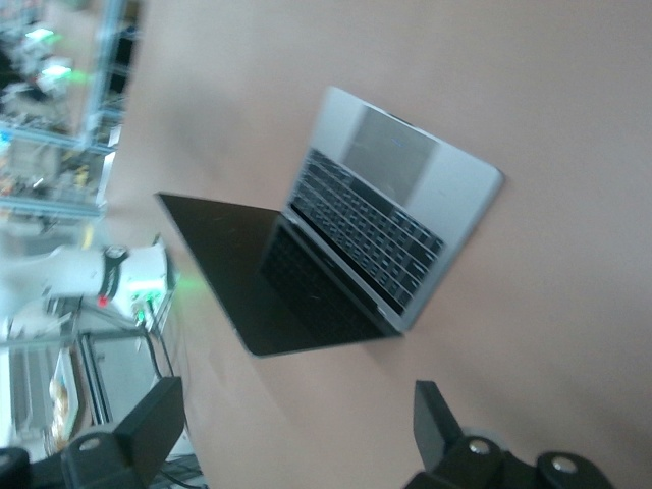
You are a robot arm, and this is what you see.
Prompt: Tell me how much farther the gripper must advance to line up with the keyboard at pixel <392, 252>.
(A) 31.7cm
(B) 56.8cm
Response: A

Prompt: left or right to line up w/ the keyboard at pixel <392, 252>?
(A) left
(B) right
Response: B

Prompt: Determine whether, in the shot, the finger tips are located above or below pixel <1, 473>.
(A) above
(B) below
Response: A

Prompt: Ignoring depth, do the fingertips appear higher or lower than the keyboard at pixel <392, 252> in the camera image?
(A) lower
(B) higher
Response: A

